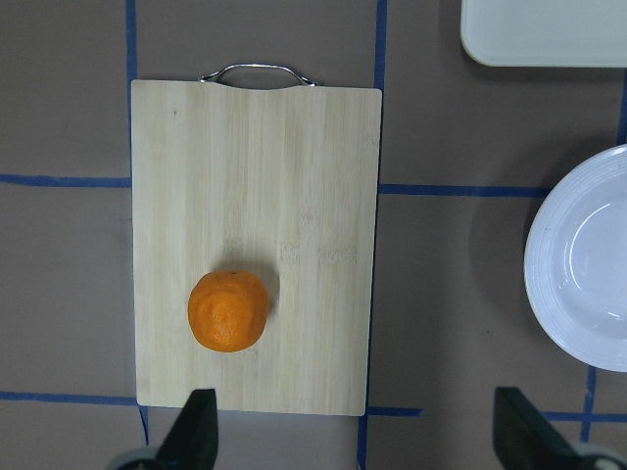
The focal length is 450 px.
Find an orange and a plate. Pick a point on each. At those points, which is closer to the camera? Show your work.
Orange: at (229, 303), depth ≈ 40.0 cm
Plate: at (575, 250), depth ≈ 45.1 cm
Compare the depths: 40.0 < 45.1
Answer: orange
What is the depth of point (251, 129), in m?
0.45
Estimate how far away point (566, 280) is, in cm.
45.2
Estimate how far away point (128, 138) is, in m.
0.46
